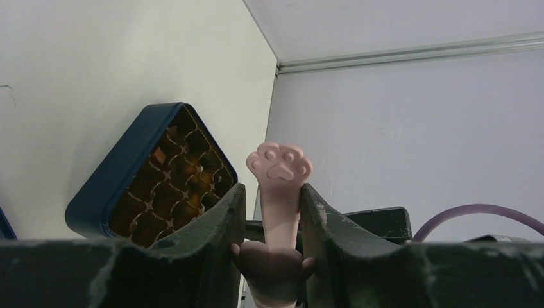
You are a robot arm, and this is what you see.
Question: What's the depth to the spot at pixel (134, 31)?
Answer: Depth: 34.7 centimeters.

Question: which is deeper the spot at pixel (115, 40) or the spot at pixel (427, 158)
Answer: The spot at pixel (427, 158).

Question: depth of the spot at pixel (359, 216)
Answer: About 19.4 centimeters from the camera.

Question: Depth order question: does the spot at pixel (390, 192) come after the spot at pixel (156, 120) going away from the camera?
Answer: yes

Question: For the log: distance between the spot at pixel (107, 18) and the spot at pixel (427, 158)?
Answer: 66.6 centimeters or so.

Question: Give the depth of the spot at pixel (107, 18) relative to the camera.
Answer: Around 31.4 centimeters.

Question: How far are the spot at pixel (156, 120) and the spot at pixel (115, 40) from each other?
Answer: approx 10.4 centimeters

